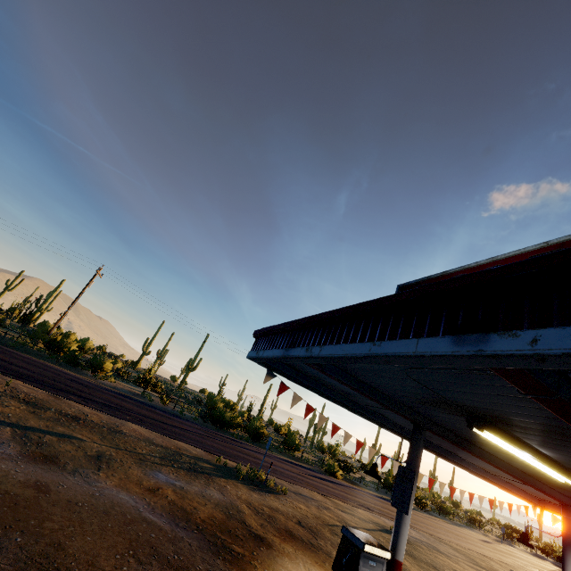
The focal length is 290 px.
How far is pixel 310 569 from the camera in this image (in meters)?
7.25

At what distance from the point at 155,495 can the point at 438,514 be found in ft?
135

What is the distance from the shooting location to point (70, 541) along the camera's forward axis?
464cm

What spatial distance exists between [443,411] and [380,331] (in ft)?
10.8

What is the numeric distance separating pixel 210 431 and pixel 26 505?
17.4m

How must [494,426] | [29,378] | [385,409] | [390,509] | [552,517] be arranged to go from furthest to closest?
[390,509] > [29,378] > [552,517] > [385,409] > [494,426]

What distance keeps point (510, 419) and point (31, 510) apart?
805 cm

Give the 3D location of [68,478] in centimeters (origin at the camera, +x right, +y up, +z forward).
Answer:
(-491, -436, 645)

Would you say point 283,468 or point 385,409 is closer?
point 385,409

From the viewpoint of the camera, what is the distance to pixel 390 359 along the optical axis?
329 centimetres

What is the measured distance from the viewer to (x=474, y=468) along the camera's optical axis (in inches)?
399

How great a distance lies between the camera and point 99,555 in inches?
182

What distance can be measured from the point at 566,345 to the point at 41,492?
8.36 m

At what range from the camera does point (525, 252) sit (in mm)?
4738

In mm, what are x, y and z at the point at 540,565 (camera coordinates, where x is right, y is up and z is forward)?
(25497, -27998, 28578)

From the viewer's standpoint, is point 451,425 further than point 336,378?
Yes

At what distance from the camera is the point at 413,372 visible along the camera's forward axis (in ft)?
14.0

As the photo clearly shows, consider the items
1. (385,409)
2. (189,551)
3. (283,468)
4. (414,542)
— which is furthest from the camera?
(283,468)

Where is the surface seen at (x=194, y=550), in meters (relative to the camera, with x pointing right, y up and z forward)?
(-1.89, -5.53, 5.96)

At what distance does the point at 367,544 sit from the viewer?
5000 millimetres

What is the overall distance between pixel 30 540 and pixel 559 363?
23.1 ft

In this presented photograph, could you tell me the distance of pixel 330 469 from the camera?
87.1 feet

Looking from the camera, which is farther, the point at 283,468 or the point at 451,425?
the point at 283,468
